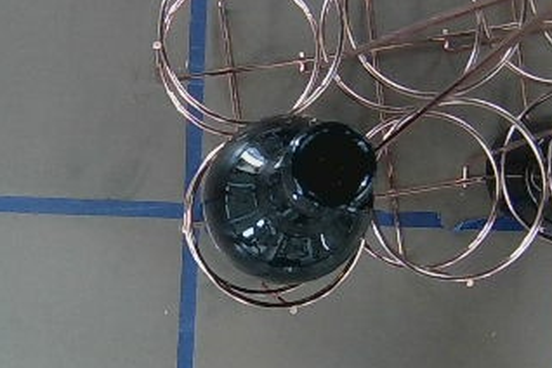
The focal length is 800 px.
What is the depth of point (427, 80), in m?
0.49
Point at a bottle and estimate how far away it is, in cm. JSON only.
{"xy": [287, 197], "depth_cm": 24.7}
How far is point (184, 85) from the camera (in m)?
0.49
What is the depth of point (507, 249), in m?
0.49
